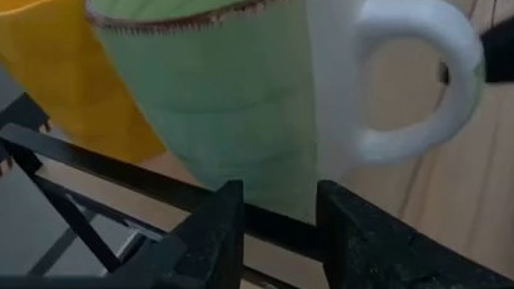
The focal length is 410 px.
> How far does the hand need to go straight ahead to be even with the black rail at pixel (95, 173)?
Approx. 5.7 centimetres
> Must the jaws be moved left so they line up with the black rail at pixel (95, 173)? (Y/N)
Y
